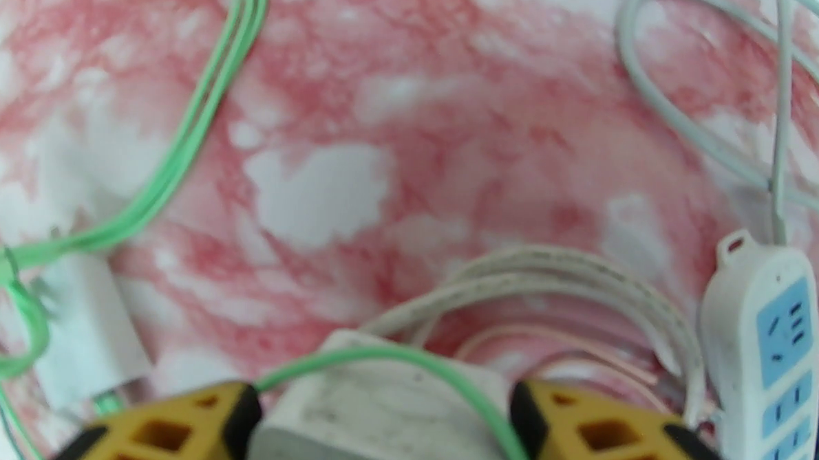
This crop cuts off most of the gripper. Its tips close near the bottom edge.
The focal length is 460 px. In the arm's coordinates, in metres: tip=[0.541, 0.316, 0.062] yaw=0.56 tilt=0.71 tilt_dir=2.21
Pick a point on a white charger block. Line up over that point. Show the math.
White charger block: pixel (378, 436)
Where the gripper would land: (397, 414)
Error right in the image: about -0.003 m
Error up in the image: about -0.001 m
Image right, in the arm's axes = (cos(yaw), sin(yaw)) = (cos(0.56), sin(0.56)) = (0.847, 0.531)
Image up, in the arm's axes = (-sin(yaw), cos(yaw)) = (-0.531, 0.847)
Move = error right * image right + error up * image up = -0.003 * (0.847, 0.531) + (-0.001) * (-0.531, 0.847) = (-0.002, -0.002) m
Goal = tip + move = (0.541, 0.316) + (-0.002, -0.002) = (0.539, 0.314) m
Length of the move = sqrt((-0.002)^2 + (-0.002)^2) = 0.003 m
Lined up already (within 0.02 m)? 0.003 < 0.02, so yes
